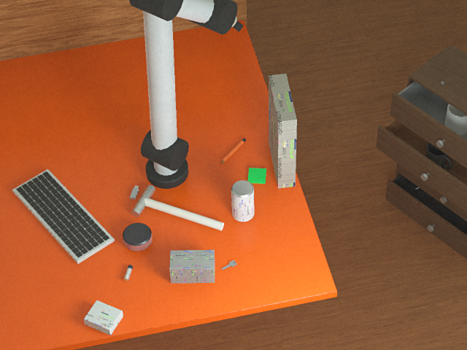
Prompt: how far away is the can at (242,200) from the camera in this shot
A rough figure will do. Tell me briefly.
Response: Seen from the camera, the can at (242,200) lies at a depth of 3.2 m.

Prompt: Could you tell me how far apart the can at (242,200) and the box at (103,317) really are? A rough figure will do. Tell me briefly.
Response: Between the can at (242,200) and the box at (103,317), the distance is 0.5 m.

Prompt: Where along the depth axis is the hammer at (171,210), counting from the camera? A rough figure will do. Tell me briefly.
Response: Measured from the camera, the hammer at (171,210) is 3.3 m away.

